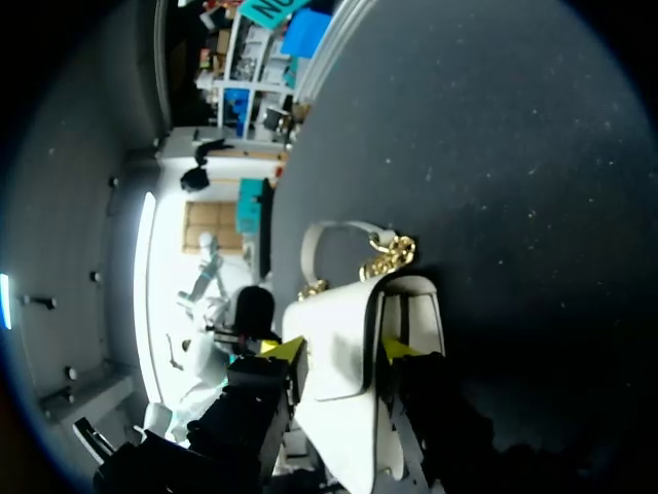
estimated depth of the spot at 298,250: 39.6 centimeters
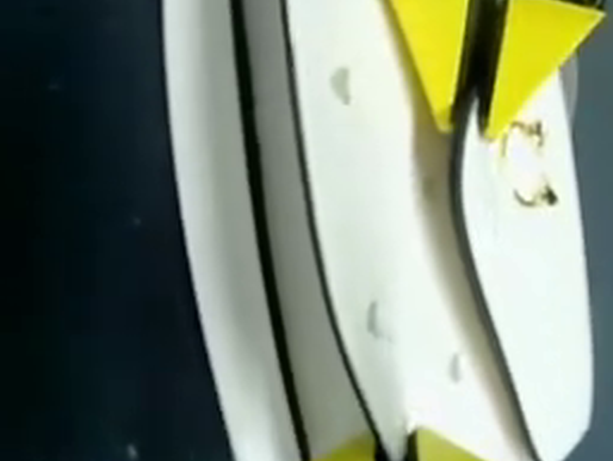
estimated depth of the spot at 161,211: 12.7 centimeters
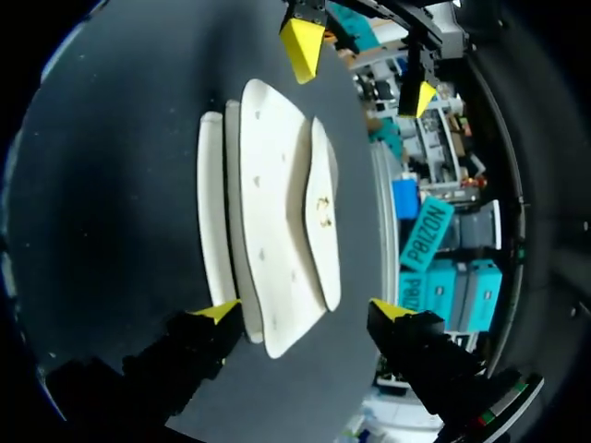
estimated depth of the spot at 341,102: 39.8 centimeters
